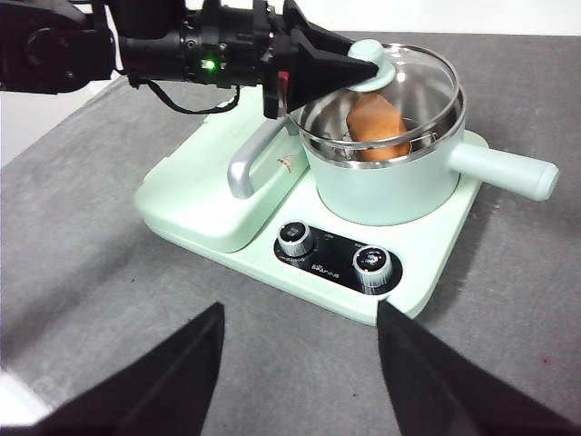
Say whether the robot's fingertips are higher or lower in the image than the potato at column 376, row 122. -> Lower
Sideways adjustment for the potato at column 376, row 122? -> Right 73 mm
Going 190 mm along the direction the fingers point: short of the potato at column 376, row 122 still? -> Yes
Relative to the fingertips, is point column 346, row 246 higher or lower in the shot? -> Higher
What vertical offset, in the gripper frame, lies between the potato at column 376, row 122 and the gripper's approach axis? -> Up 16 mm
